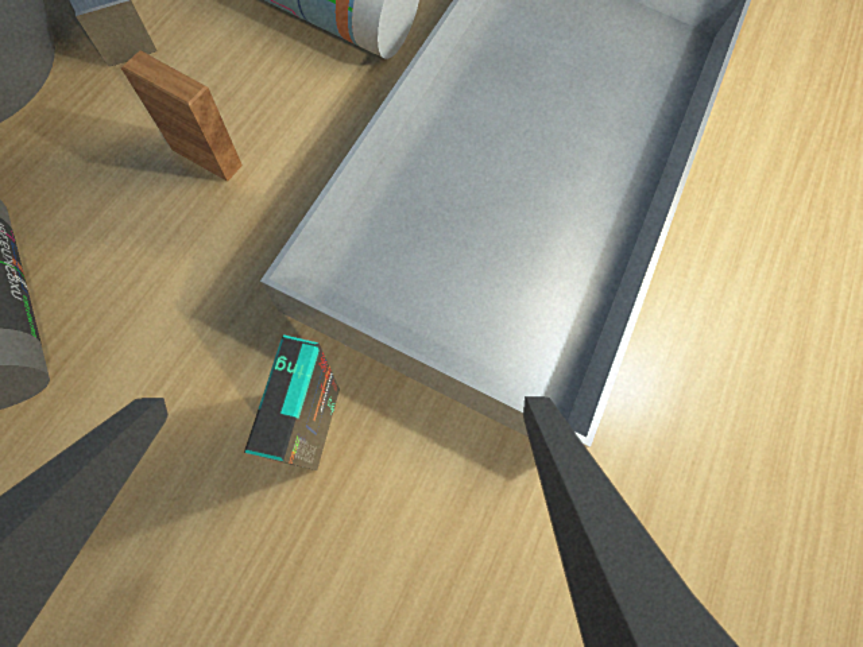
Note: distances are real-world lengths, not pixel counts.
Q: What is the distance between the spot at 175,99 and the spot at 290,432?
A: 14.7 cm
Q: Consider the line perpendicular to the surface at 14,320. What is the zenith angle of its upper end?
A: 75°
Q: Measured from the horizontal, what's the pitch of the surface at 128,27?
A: 90°
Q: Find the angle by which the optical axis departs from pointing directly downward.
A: 20°
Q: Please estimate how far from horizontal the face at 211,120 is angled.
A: 90°
